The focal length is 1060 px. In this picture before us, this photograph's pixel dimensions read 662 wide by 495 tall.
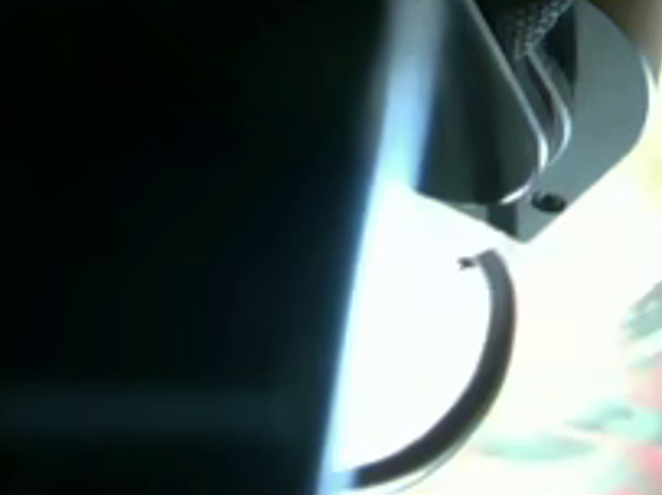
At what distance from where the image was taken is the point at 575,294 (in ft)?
4.102

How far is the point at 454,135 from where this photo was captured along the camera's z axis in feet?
0.622

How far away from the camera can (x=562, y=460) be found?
1.551 m

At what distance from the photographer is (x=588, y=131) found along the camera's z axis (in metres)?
0.199

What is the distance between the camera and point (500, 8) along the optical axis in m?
0.166
